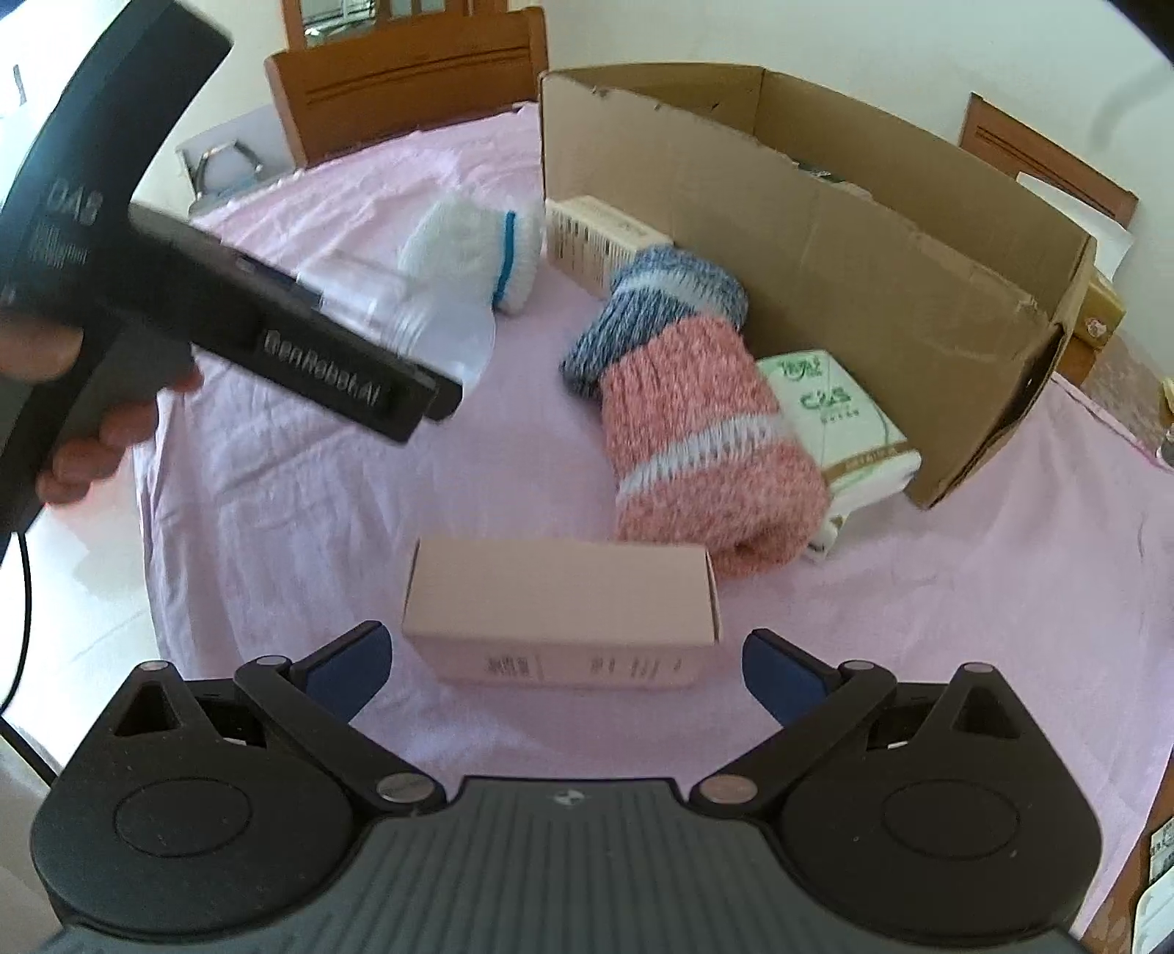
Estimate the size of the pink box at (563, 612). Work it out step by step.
True span ≈ 8.0 cm
Edge pixels: (404, 606), (720, 619)
Span in the image = √((720 - 404)² + (619 - 606)²) = 316 px
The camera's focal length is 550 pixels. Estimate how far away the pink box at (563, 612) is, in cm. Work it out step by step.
Depth = focal length × true span / span in the image = 550 × 8.0 / 316 = 13.9 cm
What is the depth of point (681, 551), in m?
0.143
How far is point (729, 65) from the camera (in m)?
0.301
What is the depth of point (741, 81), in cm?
31.6
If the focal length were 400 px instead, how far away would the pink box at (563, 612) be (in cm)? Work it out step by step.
Depth = focal length × true span / span in the image = 400 × 8.0 / 316 = 10.1 cm
